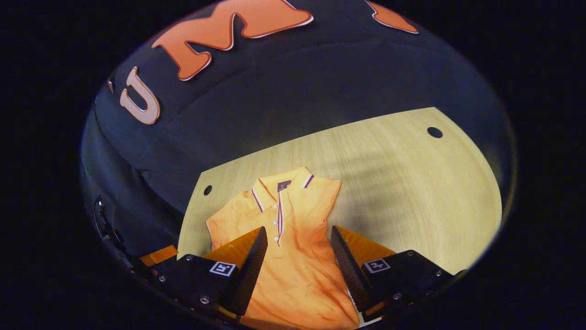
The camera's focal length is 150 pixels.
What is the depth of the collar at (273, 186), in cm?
38.4
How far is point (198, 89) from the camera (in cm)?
27.0
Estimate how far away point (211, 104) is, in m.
0.322
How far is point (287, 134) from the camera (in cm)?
44.8
